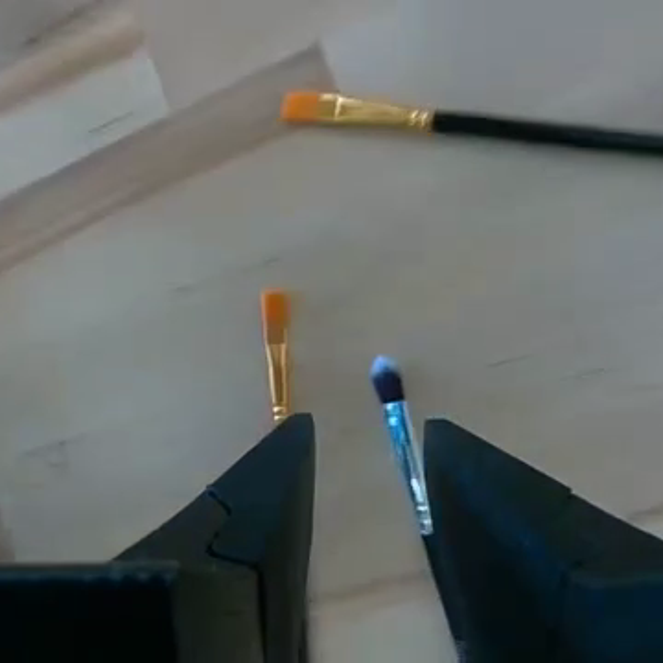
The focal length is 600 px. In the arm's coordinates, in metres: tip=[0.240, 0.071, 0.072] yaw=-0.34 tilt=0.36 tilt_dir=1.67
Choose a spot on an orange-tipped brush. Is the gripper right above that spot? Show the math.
Orange-tipped brush: at (275, 301)
Where the gripper would land: (386, 393)
Error right in the image ~ -0.035 m
Error up in the image ~ 0.028 m
Image right, in the arm's axes = (cos(yaw), sin(yaw)) = (cos(-0.34), sin(-0.34)) = (0.943, -0.333)
Image up, in the arm's axes = (-sin(yaw), cos(yaw)) = (0.333, 0.943)
Move = error right * image right + error up * image up = -0.035 * (0.943, -0.333) + 0.028 * (0.333, 0.943) = (-0.024, 0.038) m
New position = tip + move = (0.240, 0.071) + (-0.024, 0.038) = (0.216, 0.109) m
Length of the move = sqrt((-0.024)**2 + 0.038**2) = 0.045 m
Lined up (within 0.02 m)? 0.045 >= 0.02, so no
